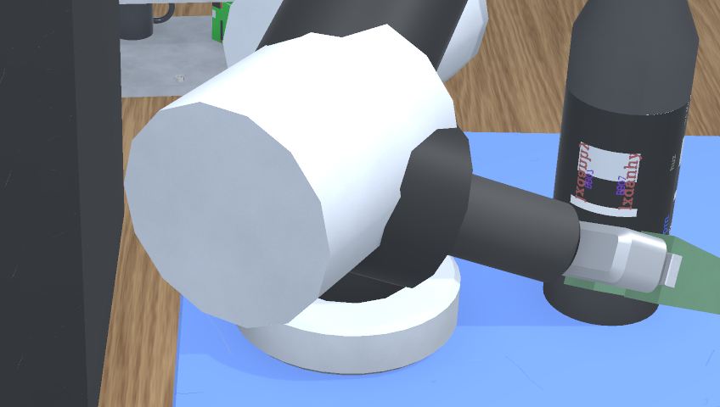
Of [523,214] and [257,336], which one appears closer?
[523,214]

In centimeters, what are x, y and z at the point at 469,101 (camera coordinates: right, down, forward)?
(17.4, -16.3, 282.1)

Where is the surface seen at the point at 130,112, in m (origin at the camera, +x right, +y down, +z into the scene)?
(-0.355, -0.141, 2.735)

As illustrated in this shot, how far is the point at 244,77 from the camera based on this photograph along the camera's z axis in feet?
2.54

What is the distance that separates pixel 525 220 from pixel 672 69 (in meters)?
0.23

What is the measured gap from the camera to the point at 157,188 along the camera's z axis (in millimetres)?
787

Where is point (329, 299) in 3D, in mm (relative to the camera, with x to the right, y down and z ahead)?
(-18, 58, 1068)

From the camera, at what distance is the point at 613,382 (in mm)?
1068

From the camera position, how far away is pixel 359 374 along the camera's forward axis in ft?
3.48

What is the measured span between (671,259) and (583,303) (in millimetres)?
274

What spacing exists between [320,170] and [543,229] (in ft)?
0.50

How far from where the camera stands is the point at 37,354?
189.5 cm

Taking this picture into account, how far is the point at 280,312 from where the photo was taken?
0.78 metres

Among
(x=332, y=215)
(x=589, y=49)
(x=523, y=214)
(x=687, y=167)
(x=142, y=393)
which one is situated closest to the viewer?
(x=332, y=215)

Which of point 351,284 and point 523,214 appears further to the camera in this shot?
point 351,284

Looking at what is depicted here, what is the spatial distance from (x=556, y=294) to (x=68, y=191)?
2.597ft

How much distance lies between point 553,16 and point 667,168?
2084 mm

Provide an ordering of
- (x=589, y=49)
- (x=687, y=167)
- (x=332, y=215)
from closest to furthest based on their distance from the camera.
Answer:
(x=332, y=215) < (x=589, y=49) < (x=687, y=167)

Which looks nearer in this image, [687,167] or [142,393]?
[687,167]

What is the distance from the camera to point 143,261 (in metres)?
2.36

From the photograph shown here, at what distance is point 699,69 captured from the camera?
2963 mm

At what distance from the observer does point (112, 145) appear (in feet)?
7.30

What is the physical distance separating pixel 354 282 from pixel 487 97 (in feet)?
5.91
